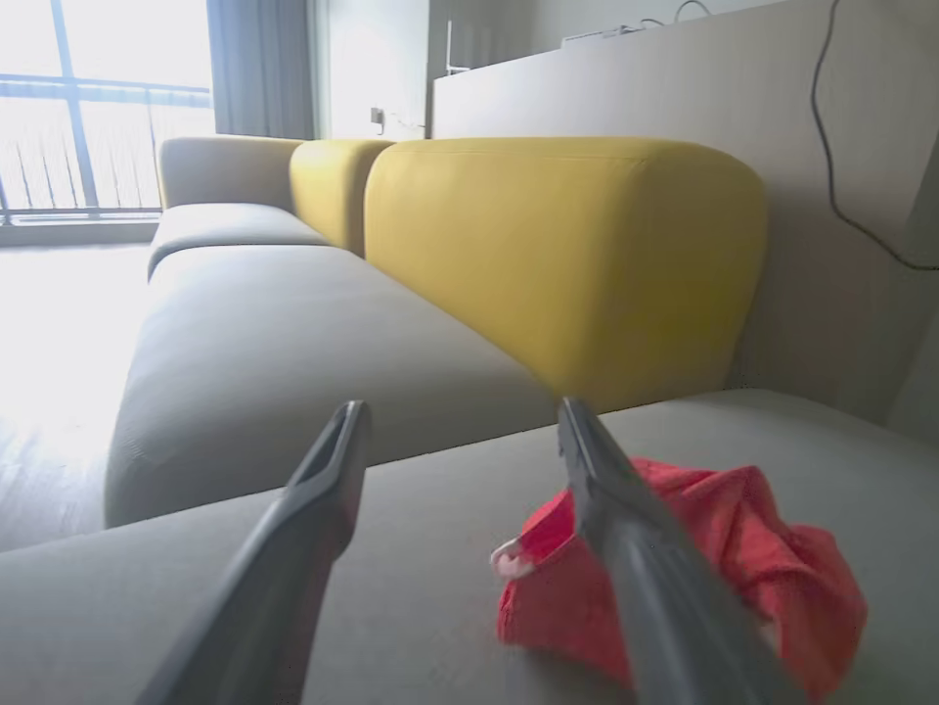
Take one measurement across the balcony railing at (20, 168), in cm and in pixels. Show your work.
True span: about 78.2 cm
Edge pixels: (18, 219), (24, 75)
Span in the image = sqrt((24 - 18)^2 + (219 - 75)^2) = 144 px
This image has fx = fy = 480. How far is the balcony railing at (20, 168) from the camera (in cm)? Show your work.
Distance = focal length * true span / span in the image = 480 * 78.2 / 144 = 260.7 cm
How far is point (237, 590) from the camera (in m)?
0.065
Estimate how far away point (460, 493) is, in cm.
38.3
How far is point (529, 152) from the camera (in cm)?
79.0
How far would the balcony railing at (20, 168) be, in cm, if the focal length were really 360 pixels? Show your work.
Distance = focal length * true span / span in the image = 360 * 78.2 / 144 = 195.5 cm
